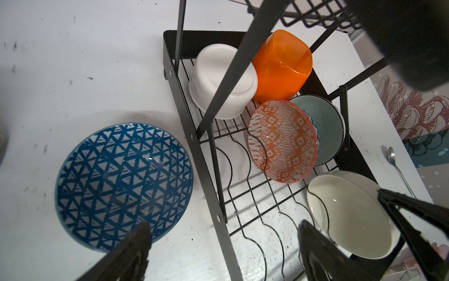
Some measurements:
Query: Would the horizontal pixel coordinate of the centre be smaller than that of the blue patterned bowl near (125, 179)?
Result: No
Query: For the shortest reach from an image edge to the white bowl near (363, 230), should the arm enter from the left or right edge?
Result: Right
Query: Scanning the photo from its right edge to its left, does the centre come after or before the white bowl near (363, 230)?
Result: After
